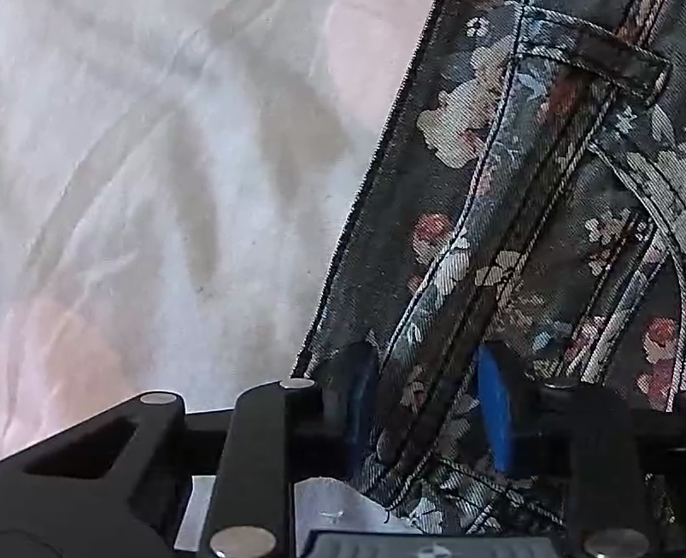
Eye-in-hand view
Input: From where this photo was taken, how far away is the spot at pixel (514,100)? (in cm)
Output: Around 16.1 cm
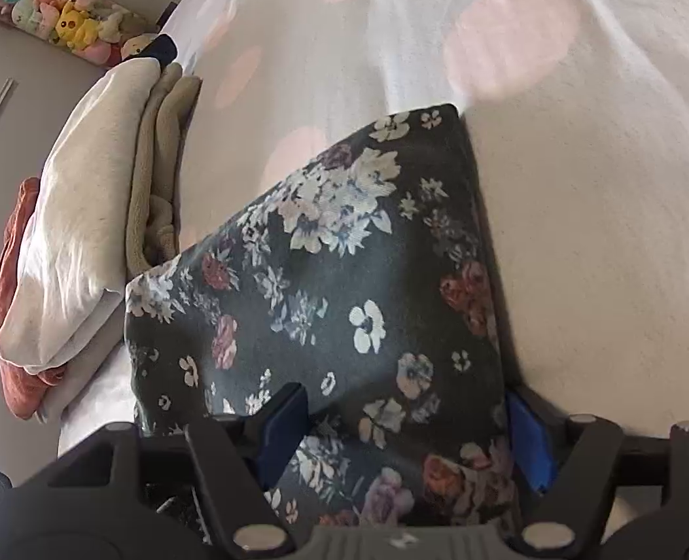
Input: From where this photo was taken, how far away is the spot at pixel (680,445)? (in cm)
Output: Around 7.1 cm
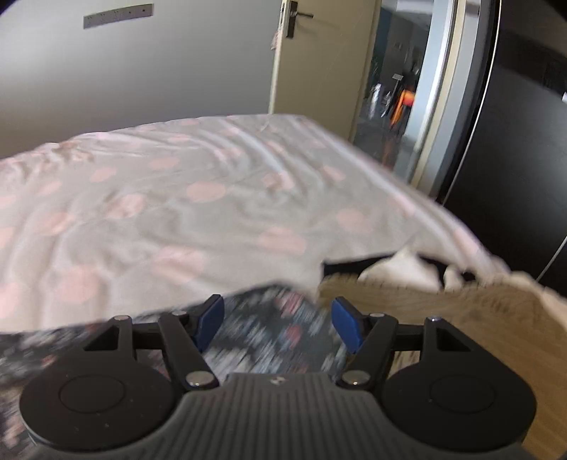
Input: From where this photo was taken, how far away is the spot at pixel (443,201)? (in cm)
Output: Around 137.4 cm
